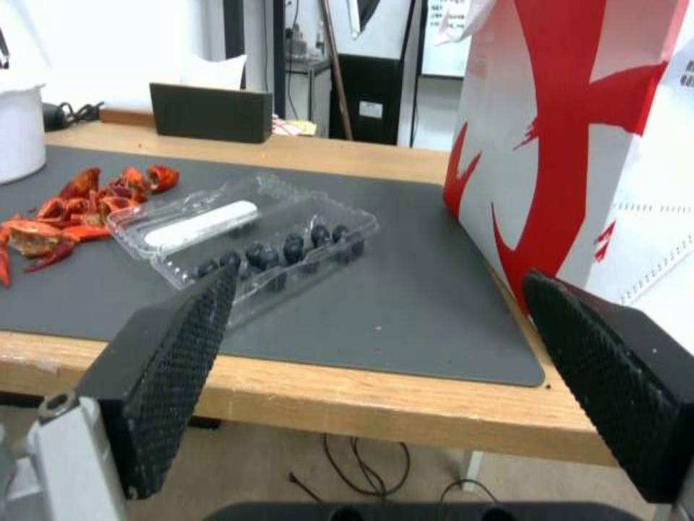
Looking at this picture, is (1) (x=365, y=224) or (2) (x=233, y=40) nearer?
(1) (x=365, y=224)

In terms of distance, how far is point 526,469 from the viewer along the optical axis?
1139 mm

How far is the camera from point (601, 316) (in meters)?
0.087

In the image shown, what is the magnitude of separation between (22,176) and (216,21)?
0.624 metres

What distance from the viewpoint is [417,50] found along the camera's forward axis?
2547 mm

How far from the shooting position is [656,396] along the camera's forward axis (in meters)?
0.069

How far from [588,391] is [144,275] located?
0.344 metres

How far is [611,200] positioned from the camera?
0.220 meters

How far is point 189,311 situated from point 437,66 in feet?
8.795

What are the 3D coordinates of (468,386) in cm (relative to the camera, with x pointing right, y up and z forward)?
(8.4, -6.6, 24.6)

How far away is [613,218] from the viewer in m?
0.224

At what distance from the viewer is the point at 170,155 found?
0.639 m

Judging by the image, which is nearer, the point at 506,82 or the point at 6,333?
the point at 6,333

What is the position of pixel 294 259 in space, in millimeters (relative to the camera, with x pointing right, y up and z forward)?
(-55, 1, 355)

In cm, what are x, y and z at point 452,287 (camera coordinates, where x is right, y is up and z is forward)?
(10.2, -2.0, 34.6)

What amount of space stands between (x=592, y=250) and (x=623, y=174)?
4.1 cm

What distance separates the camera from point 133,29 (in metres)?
0.749

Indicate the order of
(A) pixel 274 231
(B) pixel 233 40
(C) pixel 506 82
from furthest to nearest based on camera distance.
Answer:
(B) pixel 233 40 > (A) pixel 274 231 > (C) pixel 506 82

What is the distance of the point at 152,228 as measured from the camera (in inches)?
14.80

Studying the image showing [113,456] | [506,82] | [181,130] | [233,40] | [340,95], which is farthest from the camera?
[340,95]

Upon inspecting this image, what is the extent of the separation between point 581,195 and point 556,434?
123mm

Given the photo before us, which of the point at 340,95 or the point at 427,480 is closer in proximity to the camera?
the point at 427,480

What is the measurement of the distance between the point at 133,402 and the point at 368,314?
0.790ft
